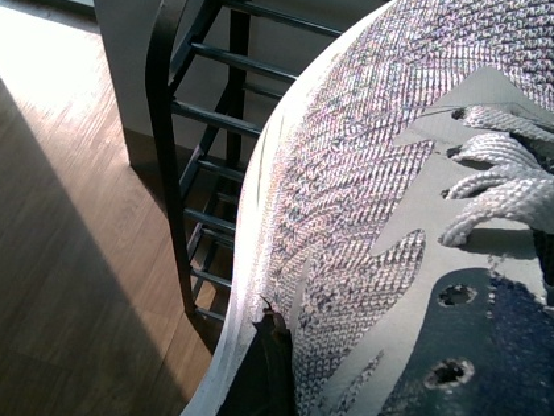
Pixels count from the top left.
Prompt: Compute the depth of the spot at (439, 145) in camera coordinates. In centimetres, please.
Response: approximately 10.4 cm

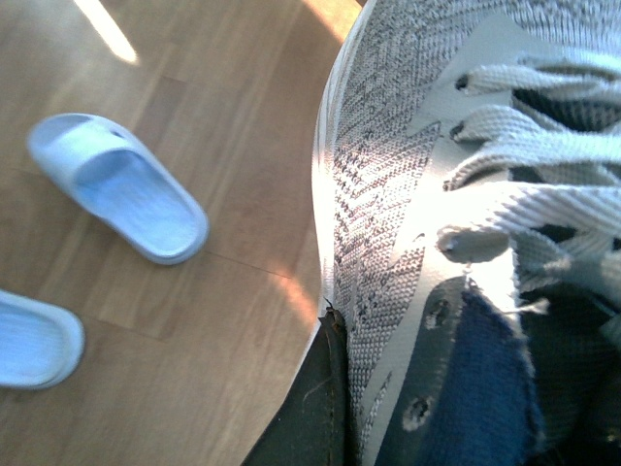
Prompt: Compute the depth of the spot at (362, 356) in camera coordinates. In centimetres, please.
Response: approximately 7.5 cm

